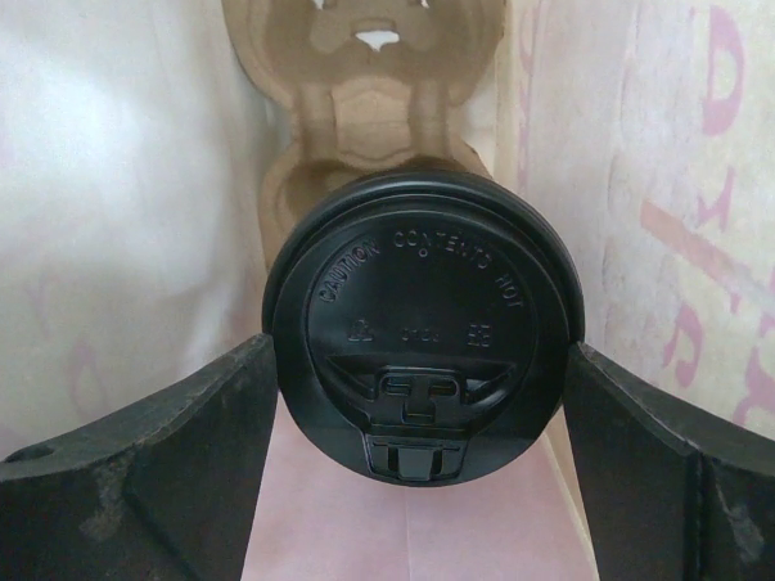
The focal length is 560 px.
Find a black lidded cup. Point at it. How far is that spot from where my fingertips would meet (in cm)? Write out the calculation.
Where the fingertips would meet: pixel (420, 347), depth ≈ 14.9 cm
Black lidded cup: pixel (423, 325), depth ≈ 13.8 cm
Forward = object depth - fingertip depth = 13.8 - 14.9 = -1.1 cm
Right of the fingertips ≈ 0.1 cm
Down from the fingertips ≈ -0.7 cm
Distance = √(forward² + right² + down²) = √((-1.1)² + 0.1² + (-0.7)²) = 1.3 cm
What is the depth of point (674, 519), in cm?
7.9
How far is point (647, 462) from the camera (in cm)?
8.8
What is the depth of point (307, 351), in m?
0.14
